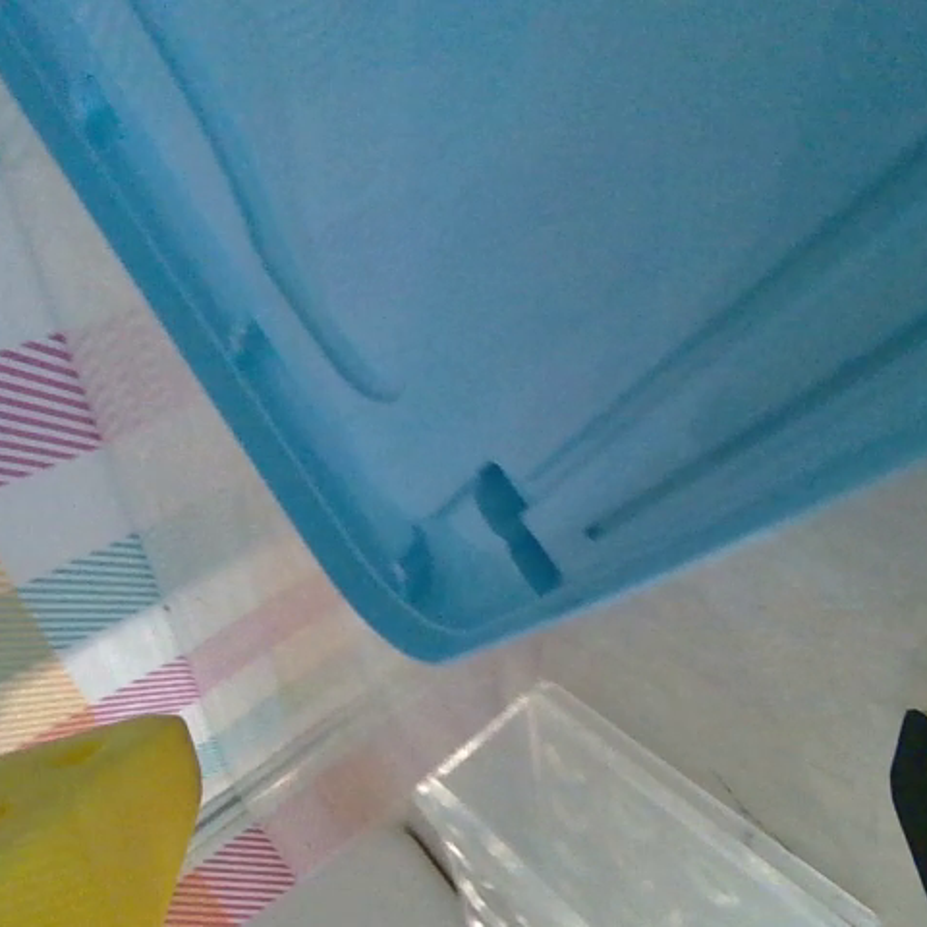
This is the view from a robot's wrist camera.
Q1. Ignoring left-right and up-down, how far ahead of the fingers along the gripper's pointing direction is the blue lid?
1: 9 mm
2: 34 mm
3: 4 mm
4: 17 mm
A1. 2

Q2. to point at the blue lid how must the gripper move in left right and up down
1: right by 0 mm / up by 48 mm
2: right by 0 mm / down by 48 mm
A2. 1

